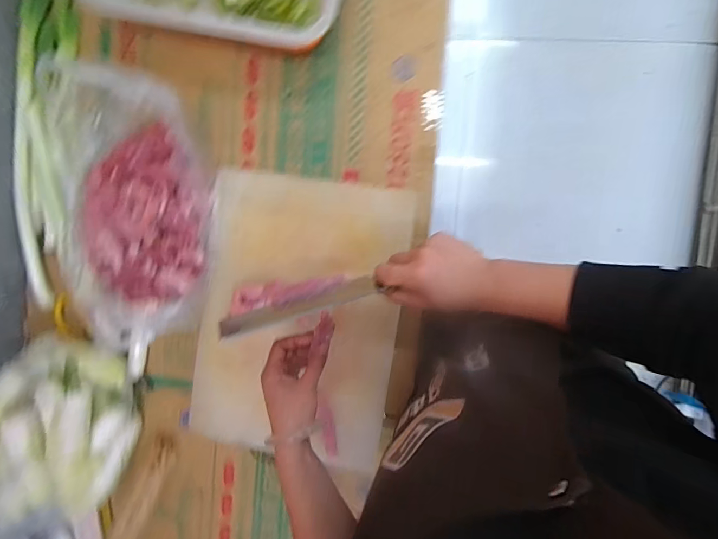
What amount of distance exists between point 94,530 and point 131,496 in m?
0.119

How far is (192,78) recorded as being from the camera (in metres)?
0.689

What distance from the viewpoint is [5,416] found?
25.72 inches

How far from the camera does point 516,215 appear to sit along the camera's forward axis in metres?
1.465

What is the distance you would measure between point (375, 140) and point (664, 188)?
1236 millimetres

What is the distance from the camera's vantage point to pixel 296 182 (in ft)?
2.123

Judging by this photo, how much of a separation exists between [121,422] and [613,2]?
1981 mm

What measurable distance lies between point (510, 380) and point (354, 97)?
482mm

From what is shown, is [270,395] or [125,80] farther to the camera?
[125,80]

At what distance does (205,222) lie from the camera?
25.46 inches

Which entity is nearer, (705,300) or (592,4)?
(705,300)

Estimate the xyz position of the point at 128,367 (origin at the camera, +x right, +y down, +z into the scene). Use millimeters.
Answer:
(-405, 172, 691)

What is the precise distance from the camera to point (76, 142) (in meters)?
0.644

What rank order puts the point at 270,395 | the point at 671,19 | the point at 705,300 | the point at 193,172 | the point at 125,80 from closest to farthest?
the point at 705,300
the point at 270,395
the point at 125,80
the point at 193,172
the point at 671,19

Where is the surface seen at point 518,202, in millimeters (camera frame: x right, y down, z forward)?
(592, -249, 1459)

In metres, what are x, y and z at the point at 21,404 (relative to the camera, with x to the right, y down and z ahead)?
(-0.563, 0.226, 0.657)

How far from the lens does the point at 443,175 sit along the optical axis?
4.791ft

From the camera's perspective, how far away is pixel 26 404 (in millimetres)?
656

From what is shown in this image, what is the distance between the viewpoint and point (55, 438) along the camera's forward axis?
63.5 centimetres

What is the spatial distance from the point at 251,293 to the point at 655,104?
1457 millimetres

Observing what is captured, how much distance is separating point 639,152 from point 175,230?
4.833 ft

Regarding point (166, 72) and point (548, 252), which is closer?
point (166, 72)

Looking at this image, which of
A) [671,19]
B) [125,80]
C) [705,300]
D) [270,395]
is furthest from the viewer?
[671,19]
